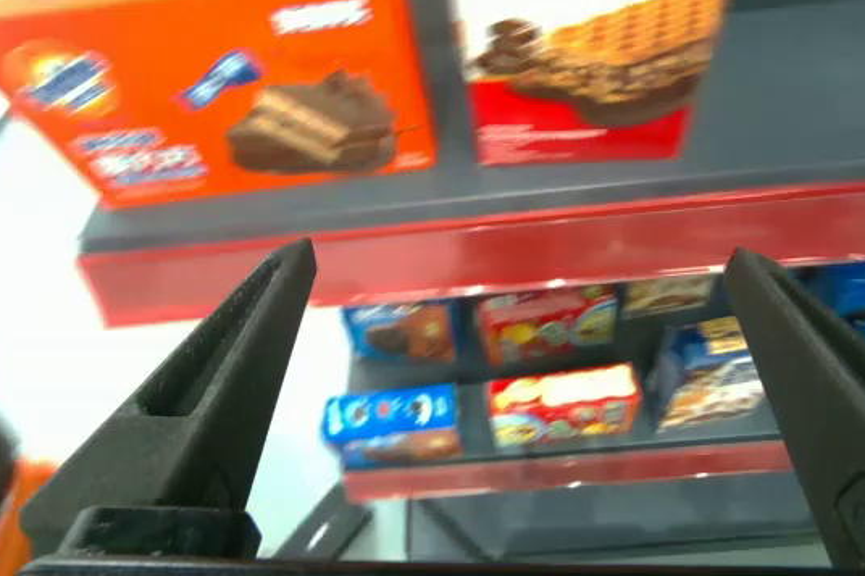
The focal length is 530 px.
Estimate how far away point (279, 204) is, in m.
0.256
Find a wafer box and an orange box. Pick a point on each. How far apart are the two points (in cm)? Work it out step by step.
Wafer box: pixel (591, 76), depth ≈ 21.3 cm
Orange box: pixel (228, 92), depth ≈ 21.6 cm
Difference across the image ≈ 14.8 cm
Depth difference = 21.6 - 21.3 = 0.3 cm
Distance = √(difference across the image² + depth difference²) = √(14.8² + 0.3²) = 14.8 cm
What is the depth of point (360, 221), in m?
0.250
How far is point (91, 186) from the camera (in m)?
0.257
